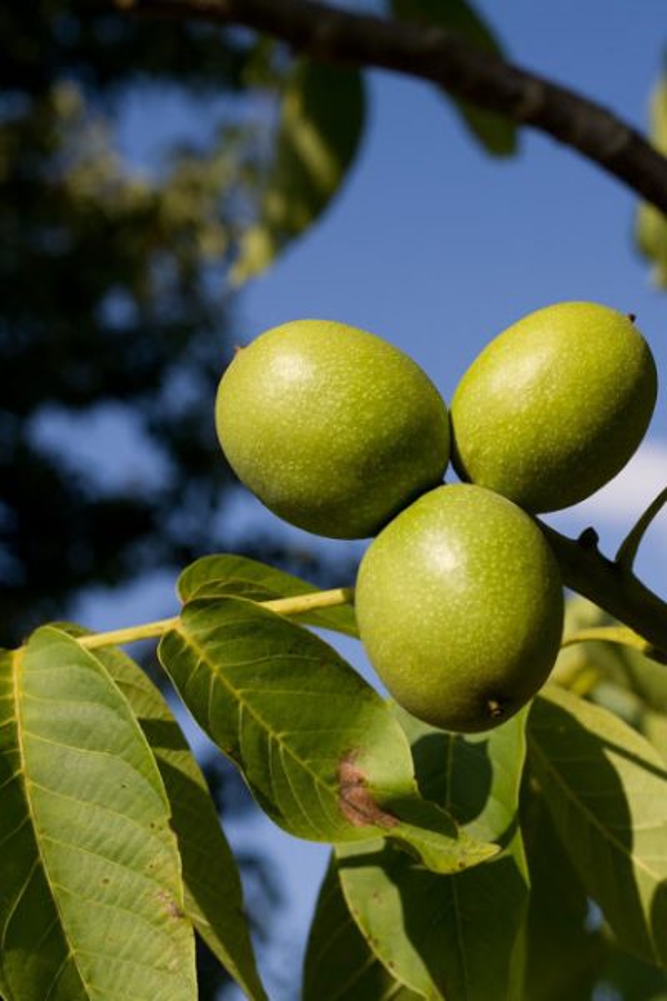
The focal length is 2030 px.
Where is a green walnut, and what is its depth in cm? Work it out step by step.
Pixel: (461, 608)
Endpoints: (456, 484), (466, 731)
Size in pixels = sqrt((466 - 456)**2 + (731 - 484)**2) = 247 px
Physical size ~ 4.8 cm
Depth = focal length * physical size / size in pixels = 2030 * 4.8 / 247 = 39.4 cm
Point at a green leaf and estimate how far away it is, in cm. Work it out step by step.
Pixel: (305, 731)
Endpoints: (182, 618), (459, 868)
Size in pixels = sqrt((459 - 182)**2 + (868 - 618)**2) = 373 px
Physical size ~ 7.3 cm
Depth = focal length * physical size / size in pixels = 2030 * 7.3 / 373 = 39.7 cm
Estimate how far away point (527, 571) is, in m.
0.39
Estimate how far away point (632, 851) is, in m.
0.46
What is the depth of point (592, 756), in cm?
46.4
